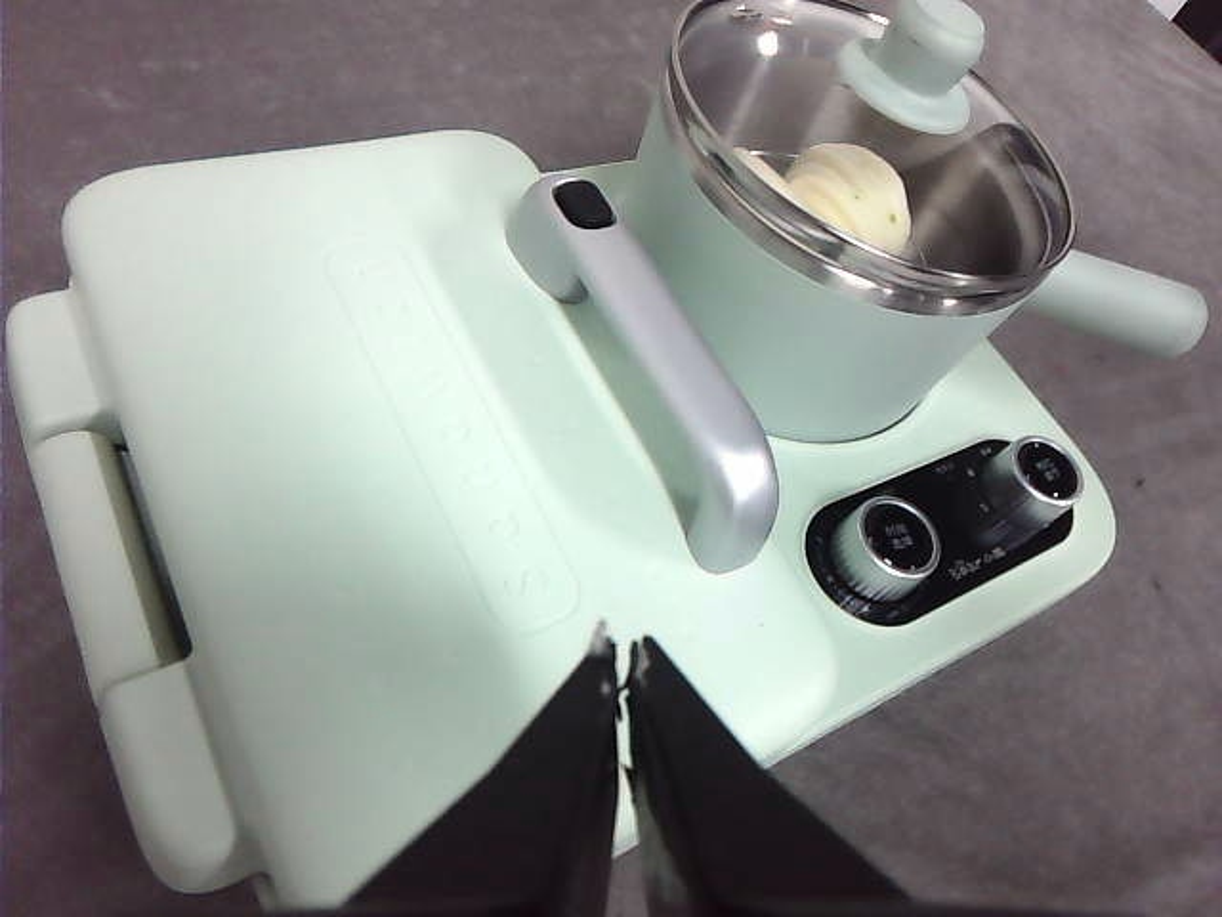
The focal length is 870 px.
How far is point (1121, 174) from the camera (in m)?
0.63
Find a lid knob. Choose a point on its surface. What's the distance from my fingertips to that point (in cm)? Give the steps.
Where the fingertips would meet: pixel (632, 667), depth: about 12.3 cm
Lid knob: pixel (905, 75), depth: about 28.3 cm
Ahead = object depth - fingertip depth = 28.3 - 12.3 = 16.0 cm
Right of the fingertips: about 9.0 cm
Down from the fingertips: about -15.4 cm
Total distance = sqrt(ahead^2 + right^2 + down^2) = sqrt(16.0^2 + 9.0^2 + (-15.4)^2) = 24.0 cm
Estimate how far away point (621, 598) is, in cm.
25.1
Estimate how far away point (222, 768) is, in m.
0.21
